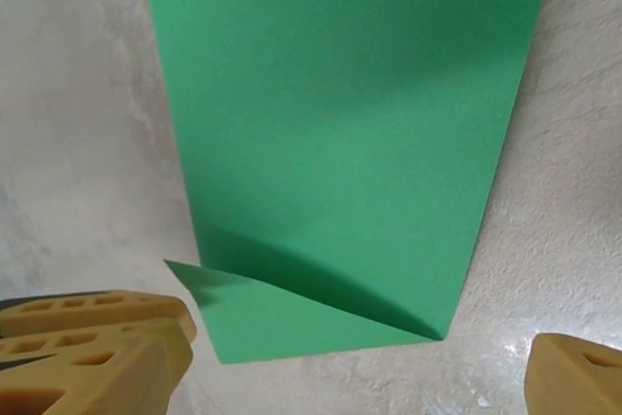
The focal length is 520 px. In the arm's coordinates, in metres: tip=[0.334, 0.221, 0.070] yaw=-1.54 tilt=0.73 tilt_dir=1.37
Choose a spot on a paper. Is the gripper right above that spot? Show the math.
Paper: at (342, 73)
Going straight down, the gripper lands at: (493, 251)
Offset right in the picture ≈ -0.038 m
Offset up in the picture ≈ 0.044 m
Picture right, in the arm's axes = (cos(yaw), sin(yaw)) = (cos(-1.54), sin(-1.54)) = (0.031, -1.000)
Picture up, in the arm's axes = (-sin(yaw), cos(yaw)) = (1.000, 0.031)
Move = offset right * picture right + offset up * picture up = -0.038 * (0.031, -1.000) + 0.044 * (1.000, 0.031) = (0.043, 0.039) m
Goal = tip + move = (0.334, 0.221) + (0.043, 0.039) = (0.377, 0.260) m
Distance to move = sqrt(0.043^2 + 0.039^2) = 0.058 m
Lined up (within 0.02 m)? 0.058 >= 0.02, so no
